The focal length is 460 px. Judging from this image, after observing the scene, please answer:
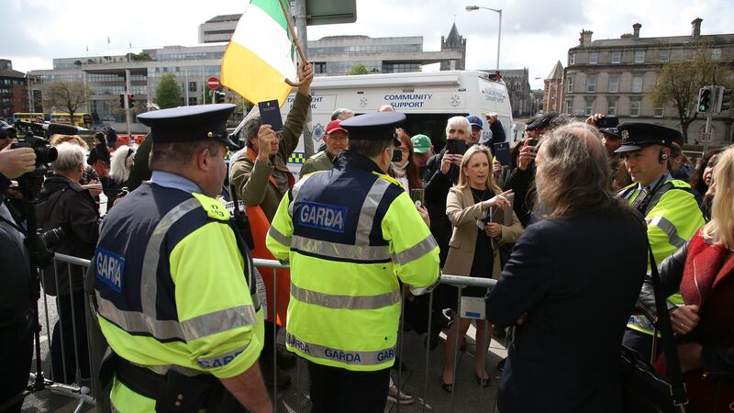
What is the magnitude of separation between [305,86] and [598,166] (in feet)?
8.11

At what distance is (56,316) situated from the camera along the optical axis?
5.01 metres

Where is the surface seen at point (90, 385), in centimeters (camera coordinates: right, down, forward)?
(-223, 144, 372)

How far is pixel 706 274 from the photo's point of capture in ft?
6.64

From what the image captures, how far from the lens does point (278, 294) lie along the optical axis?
11.7 feet

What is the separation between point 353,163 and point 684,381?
5.84 feet

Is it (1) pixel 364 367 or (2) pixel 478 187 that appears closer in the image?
(1) pixel 364 367

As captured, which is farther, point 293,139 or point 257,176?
point 293,139

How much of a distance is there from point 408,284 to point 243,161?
1978 millimetres

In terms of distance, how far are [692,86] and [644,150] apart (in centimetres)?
5378

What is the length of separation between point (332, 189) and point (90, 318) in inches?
79.5

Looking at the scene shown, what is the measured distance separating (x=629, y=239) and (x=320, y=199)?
1.34 metres

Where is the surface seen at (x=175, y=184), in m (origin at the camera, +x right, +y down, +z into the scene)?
(-0.70, -0.08, 1.68)

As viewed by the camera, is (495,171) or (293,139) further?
(495,171)

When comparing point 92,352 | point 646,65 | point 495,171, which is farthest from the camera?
point 646,65

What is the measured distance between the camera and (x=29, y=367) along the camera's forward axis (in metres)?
2.64

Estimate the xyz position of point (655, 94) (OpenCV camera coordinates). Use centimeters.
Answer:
(2971, -1157, 4753)

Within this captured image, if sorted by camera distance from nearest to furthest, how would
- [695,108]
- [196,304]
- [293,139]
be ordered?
[196,304] < [293,139] < [695,108]

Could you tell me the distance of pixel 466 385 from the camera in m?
3.78

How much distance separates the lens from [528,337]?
186 centimetres

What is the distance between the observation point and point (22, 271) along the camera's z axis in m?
2.54

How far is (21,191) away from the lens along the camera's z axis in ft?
8.93

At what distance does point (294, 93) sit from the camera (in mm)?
9438
